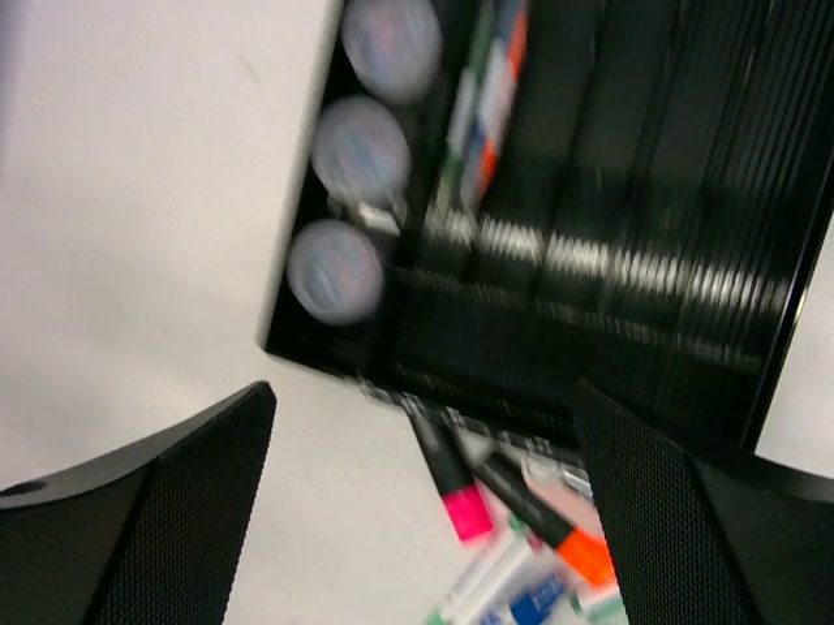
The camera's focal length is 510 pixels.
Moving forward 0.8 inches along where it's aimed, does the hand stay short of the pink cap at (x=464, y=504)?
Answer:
yes
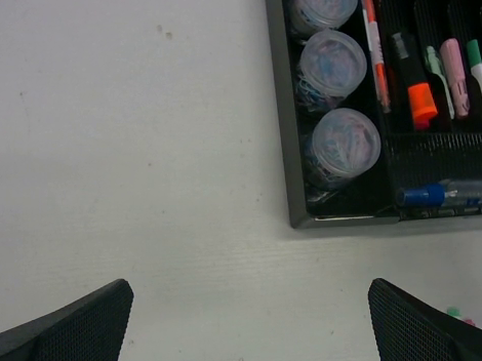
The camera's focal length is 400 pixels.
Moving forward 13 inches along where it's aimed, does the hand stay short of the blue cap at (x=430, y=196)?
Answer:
no
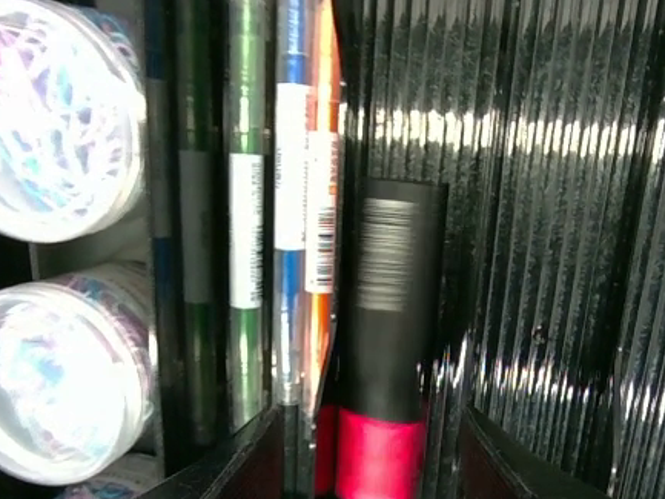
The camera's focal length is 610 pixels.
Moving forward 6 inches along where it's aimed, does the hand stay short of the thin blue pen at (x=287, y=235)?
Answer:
no
